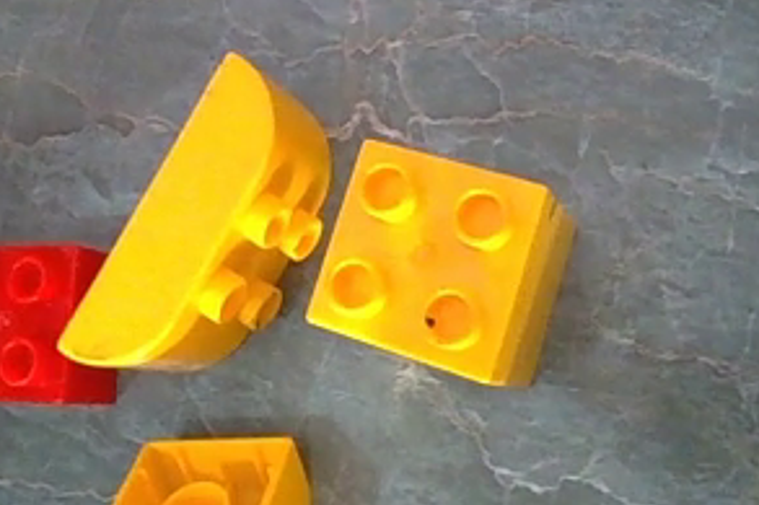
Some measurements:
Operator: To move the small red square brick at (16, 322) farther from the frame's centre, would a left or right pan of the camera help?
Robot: right
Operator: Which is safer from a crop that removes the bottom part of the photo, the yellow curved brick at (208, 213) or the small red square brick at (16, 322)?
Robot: the yellow curved brick
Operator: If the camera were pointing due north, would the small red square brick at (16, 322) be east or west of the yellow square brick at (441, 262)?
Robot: west
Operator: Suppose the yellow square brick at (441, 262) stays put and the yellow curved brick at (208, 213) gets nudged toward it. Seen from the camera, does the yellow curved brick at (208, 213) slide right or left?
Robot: right
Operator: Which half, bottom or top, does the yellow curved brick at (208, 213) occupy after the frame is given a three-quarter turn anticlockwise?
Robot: top
